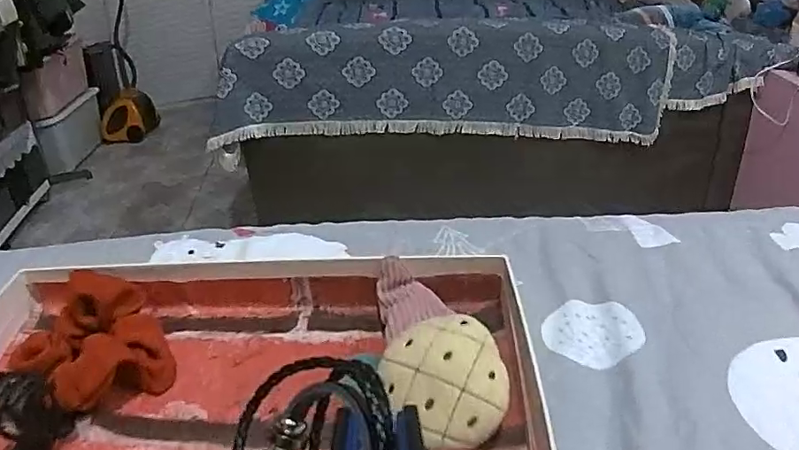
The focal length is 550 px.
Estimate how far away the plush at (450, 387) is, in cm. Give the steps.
True size ~ 6.0 cm
Opposite edges: (420, 321), (476, 445)
Size in pixels = sqrt((476 - 420)**2 + (445 - 321)**2) = 136 px
Distance = focal length * true size / size in pixels = 550 * 6.0 / 136 = 24.3 cm
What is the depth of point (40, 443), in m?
0.230
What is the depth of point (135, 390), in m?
0.279
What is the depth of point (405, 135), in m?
1.454
